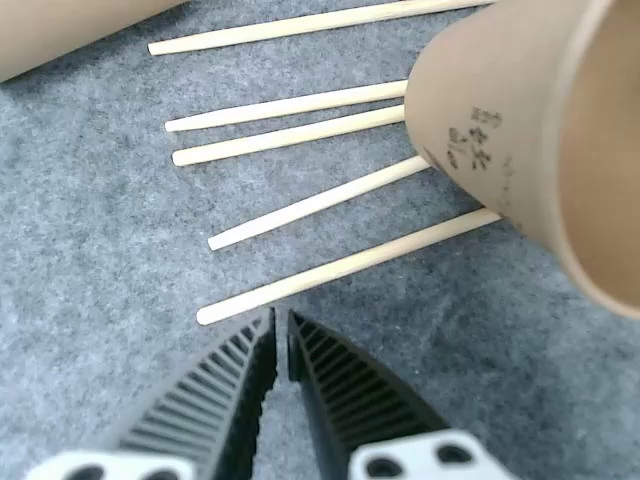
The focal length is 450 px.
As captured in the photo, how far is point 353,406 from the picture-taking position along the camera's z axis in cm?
8.8

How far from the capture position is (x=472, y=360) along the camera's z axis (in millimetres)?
145

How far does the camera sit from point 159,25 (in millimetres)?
151

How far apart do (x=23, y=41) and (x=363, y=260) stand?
119 millimetres

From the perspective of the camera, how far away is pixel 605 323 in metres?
0.15

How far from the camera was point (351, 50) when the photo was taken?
0.15 m

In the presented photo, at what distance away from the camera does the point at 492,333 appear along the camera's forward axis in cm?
14.6

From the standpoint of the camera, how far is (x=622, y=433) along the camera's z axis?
0.14 meters

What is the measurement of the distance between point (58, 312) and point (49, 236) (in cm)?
2.3

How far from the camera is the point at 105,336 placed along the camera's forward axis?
0.14 m

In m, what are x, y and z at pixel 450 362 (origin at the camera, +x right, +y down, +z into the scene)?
(0.044, 0.040, 0.144)

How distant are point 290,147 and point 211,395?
83 mm

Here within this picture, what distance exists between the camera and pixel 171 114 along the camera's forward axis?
14.6cm

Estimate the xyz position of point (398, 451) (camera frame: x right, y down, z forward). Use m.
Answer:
(0.014, 0.034, 0.072)

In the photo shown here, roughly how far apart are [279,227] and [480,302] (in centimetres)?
6.9

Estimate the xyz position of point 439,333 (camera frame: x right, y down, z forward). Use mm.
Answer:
(41, 31, 145)

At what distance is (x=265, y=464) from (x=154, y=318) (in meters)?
0.06

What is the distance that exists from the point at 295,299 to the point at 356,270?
21 millimetres
